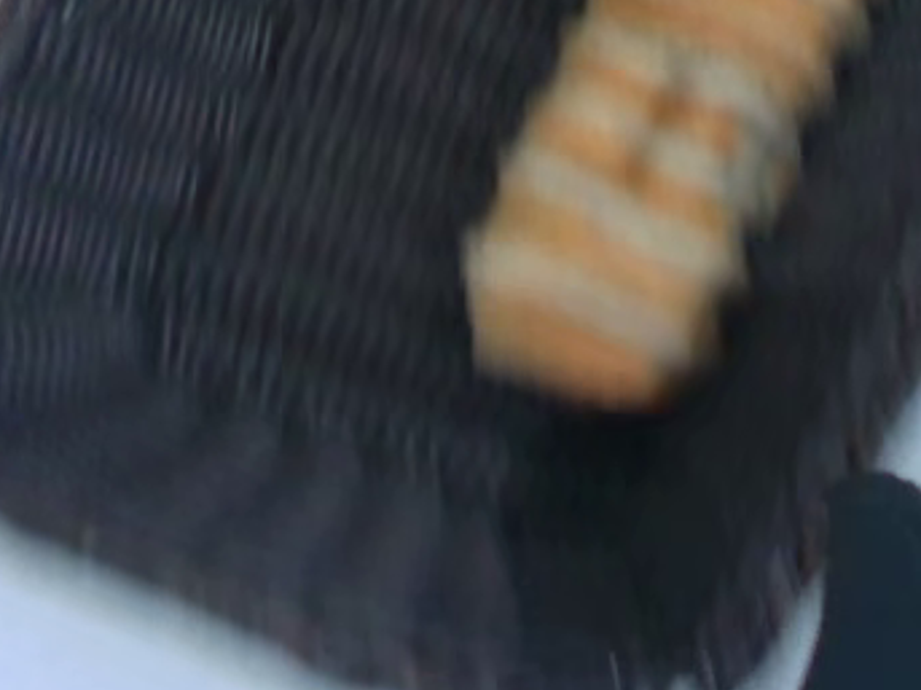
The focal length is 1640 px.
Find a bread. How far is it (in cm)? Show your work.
Pixel: (680, 92)
Edge pixels: (565, 43), (800, 155)
Apparent size = √((800 - 565)² + (155 - 43)²) = 260 px
Real size ≈ 6.2 cm
Depth = focal length × real size / apparent size = 1640 × 6.2 / 260 = 39.1 cm
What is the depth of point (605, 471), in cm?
41.2
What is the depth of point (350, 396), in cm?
41.6
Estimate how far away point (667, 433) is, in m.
0.39
